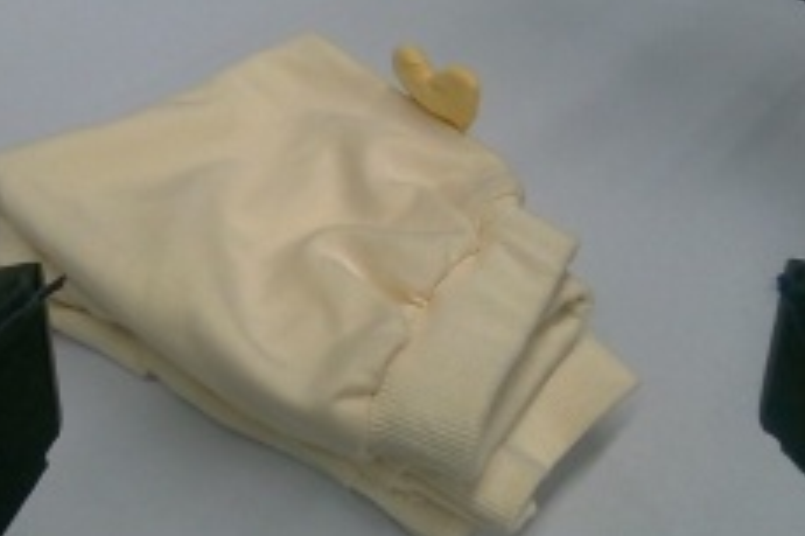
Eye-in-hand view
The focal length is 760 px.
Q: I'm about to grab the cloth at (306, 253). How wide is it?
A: about 19.3cm
